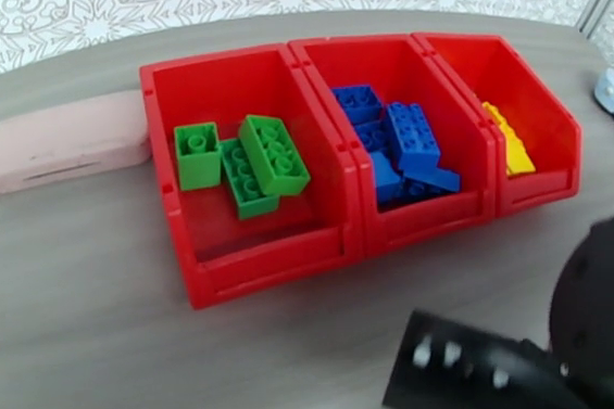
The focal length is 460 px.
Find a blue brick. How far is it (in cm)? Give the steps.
Position in the image: (387, 180)
Opposite edges: (383, 155), (391, 200)
Span in the image = sqrt((391 - 383)^2 + (200 - 155)^2) = 46 px
Physical span ≈ 3.6 cm
Distance from the camera = focal length * physical span / span in the image = 460 * 3.6 / 46 = 36.0 cm
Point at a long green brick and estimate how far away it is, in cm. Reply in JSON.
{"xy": [251, 203], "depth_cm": 32.0}
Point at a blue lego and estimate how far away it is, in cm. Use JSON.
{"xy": [360, 104], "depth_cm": 38.8}
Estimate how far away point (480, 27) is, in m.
0.550
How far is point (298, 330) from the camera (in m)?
0.310
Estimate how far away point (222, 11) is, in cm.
48.1
